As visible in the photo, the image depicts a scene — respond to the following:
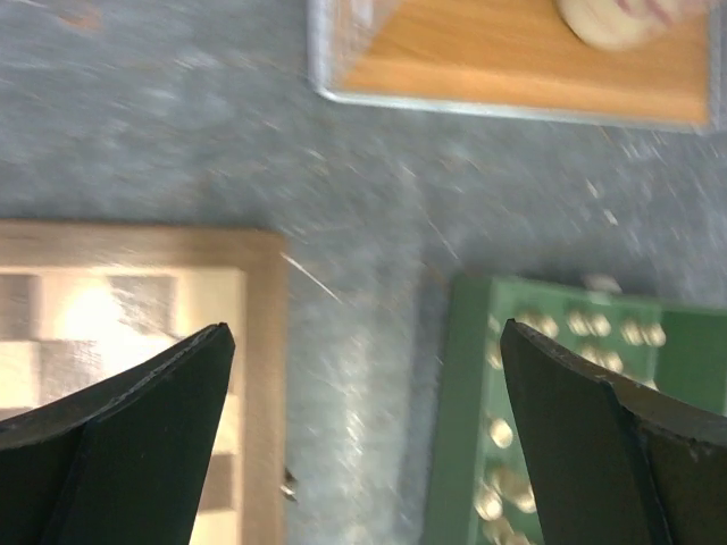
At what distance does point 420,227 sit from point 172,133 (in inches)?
6.06

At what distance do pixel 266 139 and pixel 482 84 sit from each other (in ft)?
0.459

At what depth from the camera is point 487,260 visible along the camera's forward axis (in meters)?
0.325

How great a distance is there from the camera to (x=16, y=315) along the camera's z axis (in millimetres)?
225

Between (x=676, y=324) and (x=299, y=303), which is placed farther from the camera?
(x=676, y=324)

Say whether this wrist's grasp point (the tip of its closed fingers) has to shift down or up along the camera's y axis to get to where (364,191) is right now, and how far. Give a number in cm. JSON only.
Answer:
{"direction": "up", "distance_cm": 6.9}

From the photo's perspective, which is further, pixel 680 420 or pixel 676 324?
pixel 676 324

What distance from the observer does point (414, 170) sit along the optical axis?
30.8 centimetres

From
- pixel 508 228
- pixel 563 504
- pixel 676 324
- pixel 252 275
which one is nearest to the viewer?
pixel 563 504

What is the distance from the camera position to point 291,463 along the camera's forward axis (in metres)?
0.289

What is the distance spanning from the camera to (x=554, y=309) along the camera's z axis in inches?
13.39

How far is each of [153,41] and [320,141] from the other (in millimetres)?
102

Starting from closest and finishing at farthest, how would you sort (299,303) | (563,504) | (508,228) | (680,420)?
(680,420) → (563,504) → (299,303) → (508,228)

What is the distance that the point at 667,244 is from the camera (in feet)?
1.220

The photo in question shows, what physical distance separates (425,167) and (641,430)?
25.5 centimetres

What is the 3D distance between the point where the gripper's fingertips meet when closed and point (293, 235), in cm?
15.0

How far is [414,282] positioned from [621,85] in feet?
0.675

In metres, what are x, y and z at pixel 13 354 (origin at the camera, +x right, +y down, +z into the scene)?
(-0.160, 0.038, 0.225)

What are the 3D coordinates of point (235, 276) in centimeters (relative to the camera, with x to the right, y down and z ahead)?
(-6.6, 0.2, 25.4)

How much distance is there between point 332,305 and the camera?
0.295 meters

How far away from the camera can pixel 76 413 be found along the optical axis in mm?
81

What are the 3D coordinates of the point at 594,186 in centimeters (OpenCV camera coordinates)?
(16.7, -6.2, 35.0)

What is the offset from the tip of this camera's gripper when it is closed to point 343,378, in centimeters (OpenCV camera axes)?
(-1.3, 4.5, 14.9)

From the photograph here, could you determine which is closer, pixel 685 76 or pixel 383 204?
pixel 383 204

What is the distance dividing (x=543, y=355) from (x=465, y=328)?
18.2cm

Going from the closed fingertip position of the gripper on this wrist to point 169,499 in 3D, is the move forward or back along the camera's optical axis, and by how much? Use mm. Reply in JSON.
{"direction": "back", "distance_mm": 46}

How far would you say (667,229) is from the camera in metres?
0.371
